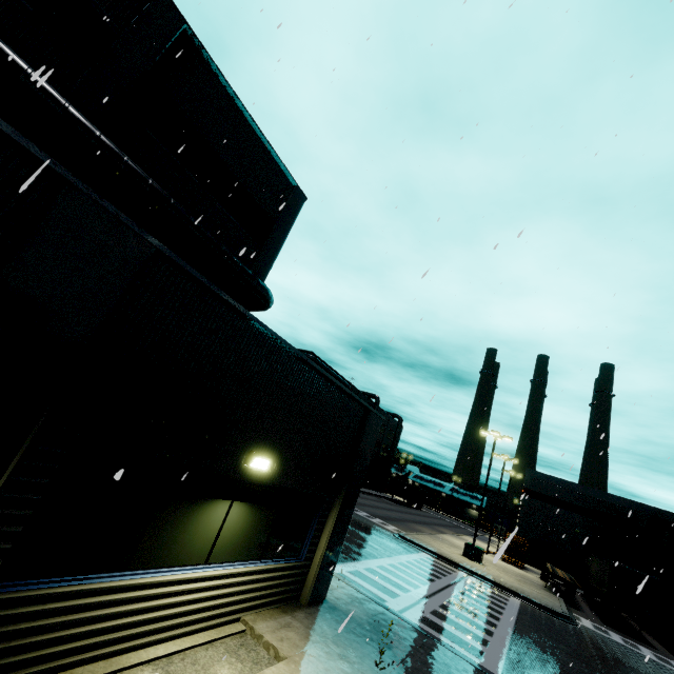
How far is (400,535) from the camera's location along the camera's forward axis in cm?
2461

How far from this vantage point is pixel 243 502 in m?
6.40

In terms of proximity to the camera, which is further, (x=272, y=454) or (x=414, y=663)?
(x=414, y=663)

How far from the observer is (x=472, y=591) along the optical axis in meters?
17.3

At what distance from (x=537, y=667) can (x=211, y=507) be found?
1242 centimetres

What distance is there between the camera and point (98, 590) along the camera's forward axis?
14.2ft

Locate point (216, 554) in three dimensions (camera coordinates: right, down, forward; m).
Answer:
(-2.15, 3.88, 6.01)

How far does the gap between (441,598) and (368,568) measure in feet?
10.7

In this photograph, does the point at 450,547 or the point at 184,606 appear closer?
the point at 184,606

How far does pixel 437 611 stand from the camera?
12211 millimetres

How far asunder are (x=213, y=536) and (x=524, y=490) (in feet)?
161

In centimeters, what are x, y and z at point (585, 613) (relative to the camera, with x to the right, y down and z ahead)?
(1783, 1988, 2423)

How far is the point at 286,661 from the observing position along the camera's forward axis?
576 cm

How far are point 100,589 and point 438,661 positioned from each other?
7.79 meters

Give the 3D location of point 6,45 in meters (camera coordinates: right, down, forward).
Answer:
(-7.69, -6.78, 7.85)

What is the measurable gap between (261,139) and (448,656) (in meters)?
19.3

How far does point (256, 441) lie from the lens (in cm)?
629

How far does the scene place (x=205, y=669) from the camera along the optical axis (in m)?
5.11

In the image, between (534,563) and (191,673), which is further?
(534,563)

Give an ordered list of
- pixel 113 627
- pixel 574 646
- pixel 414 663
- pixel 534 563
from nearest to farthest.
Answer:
pixel 113 627
pixel 414 663
pixel 574 646
pixel 534 563

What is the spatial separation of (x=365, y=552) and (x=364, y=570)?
10.5ft

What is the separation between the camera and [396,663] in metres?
7.06

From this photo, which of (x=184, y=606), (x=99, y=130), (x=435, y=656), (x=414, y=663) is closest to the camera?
(x=184, y=606)
